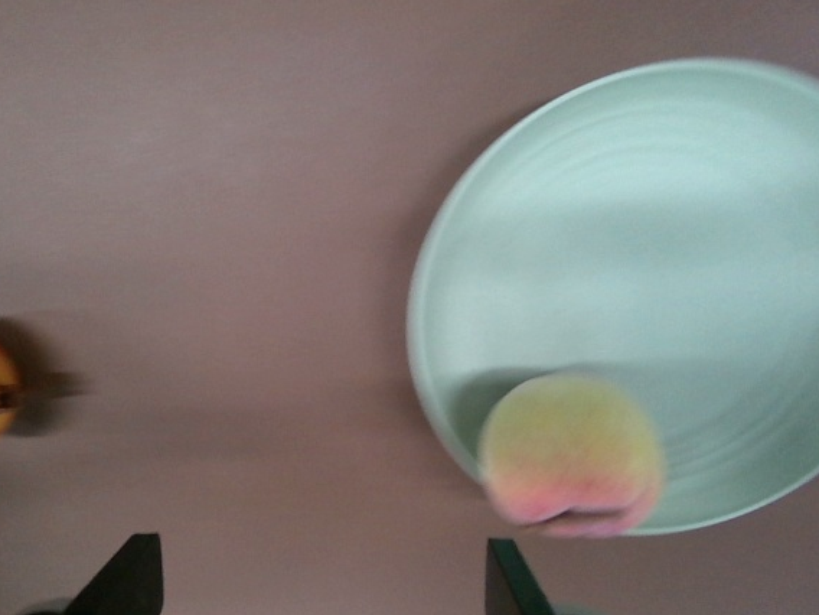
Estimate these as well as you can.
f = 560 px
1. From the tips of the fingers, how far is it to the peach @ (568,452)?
11.8cm.
